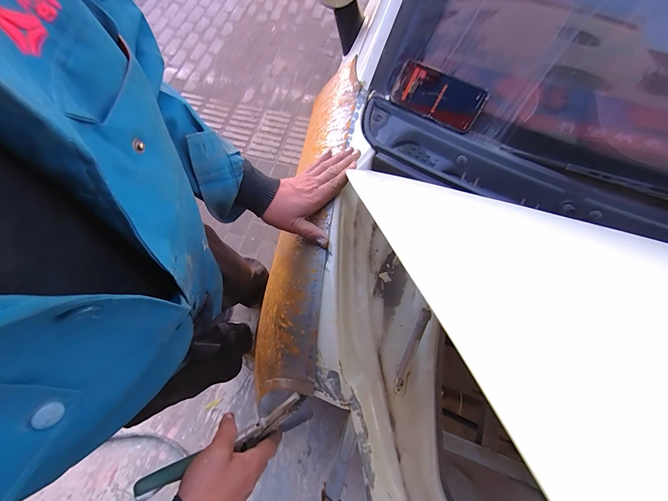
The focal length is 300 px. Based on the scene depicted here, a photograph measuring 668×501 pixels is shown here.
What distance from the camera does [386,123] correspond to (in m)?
0.562

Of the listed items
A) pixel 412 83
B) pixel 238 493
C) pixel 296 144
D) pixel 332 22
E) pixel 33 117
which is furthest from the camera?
pixel 332 22

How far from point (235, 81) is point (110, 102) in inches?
86.81

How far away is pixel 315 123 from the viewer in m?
0.640

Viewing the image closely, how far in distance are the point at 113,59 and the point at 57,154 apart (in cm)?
10.4

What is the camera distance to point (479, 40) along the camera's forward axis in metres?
1.068

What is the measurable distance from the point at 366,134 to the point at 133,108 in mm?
416

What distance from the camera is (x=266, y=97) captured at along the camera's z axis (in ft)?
6.482

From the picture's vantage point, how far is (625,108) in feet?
2.657

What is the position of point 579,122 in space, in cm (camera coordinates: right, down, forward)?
(83.7, -43.6, 100.9)

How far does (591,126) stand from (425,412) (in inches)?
43.83

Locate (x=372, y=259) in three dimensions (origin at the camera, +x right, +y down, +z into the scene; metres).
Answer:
(0.069, 0.016, 0.524)

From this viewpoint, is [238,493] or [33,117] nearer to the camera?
[33,117]

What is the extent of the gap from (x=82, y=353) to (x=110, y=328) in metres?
0.020

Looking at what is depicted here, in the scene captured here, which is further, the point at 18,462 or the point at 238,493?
the point at 238,493

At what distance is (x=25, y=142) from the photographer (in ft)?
0.461

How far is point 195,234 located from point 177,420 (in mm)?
1177

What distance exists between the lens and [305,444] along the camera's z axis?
1.116m

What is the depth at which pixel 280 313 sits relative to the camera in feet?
1.583

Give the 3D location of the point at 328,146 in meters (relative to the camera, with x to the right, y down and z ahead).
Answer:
(-0.010, -0.195, 0.552)

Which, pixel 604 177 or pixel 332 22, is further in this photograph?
pixel 332 22

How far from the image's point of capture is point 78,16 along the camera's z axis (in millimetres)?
181

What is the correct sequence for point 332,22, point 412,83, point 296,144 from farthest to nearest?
point 332,22 > point 296,144 > point 412,83
